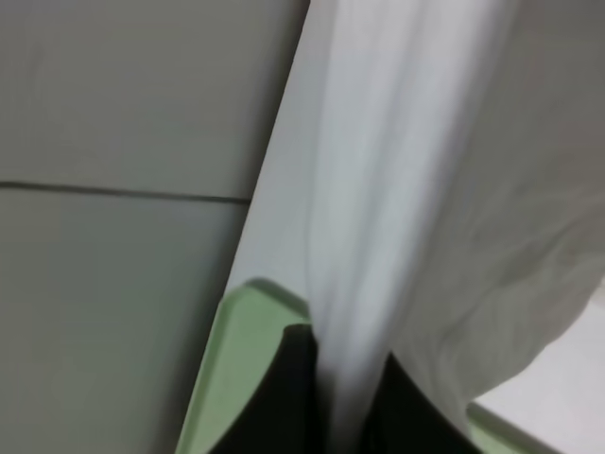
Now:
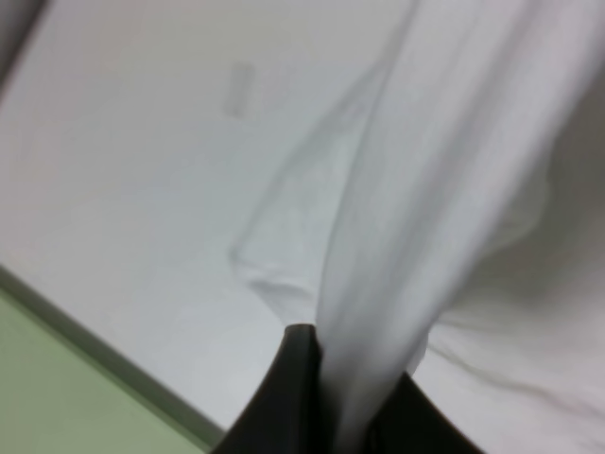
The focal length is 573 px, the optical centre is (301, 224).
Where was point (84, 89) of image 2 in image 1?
[307, 128]
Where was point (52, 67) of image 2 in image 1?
[281, 116]
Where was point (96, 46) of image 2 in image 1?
[312, 93]
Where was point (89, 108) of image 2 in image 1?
[312, 141]
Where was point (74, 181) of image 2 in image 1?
[307, 200]
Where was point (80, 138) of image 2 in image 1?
[308, 166]
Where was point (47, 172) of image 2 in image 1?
[286, 197]
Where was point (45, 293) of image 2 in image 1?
[296, 290]
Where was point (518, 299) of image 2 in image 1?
out of view
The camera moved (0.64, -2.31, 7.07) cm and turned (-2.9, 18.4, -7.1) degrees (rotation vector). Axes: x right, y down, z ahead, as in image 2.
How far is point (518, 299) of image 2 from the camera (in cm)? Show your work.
In image 1: out of view, so can't triangulate
Estimated depth ≈ 27.2 cm
